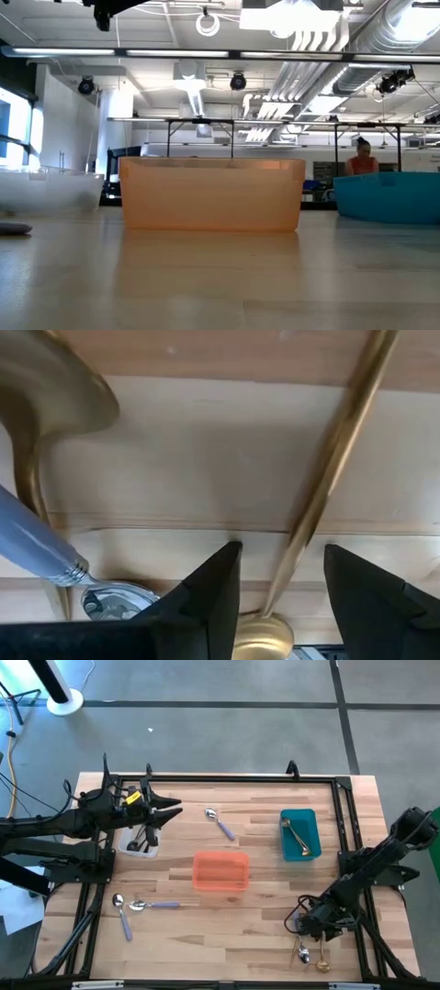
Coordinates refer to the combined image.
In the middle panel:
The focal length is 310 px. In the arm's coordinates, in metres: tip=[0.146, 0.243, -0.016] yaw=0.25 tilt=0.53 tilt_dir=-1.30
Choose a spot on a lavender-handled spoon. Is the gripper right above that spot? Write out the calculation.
Lavender-handled spoon: at (15, 537)
Going straight down, the gripper lands at: (290, 552)
Offset right in the image: about -0.071 m
Offset up in the image: about 0.033 m
Image right, in the arm's axes = (cos(yaw), sin(yaw)) = (cos(0.25), sin(0.25)) = (0.969, 0.247)
Image up, in the arm's axes = (-sin(yaw), cos(yaw)) = (-0.247, 0.969)
Move = offset right * image right + offset up * image up = -0.071 * (0.969, 0.247) + 0.033 * (-0.247, 0.969) = (-0.077, 0.014) m
Goal = tip + move = (0.146, 0.243) + (-0.077, 0.014) = (0.069, 0.257) m
Distance to move = sqrt((-0.077)^2 + 0.014^2) = 0.078 m
Lined up (within 0.02 m)? 0.078 >= 0.02, so no
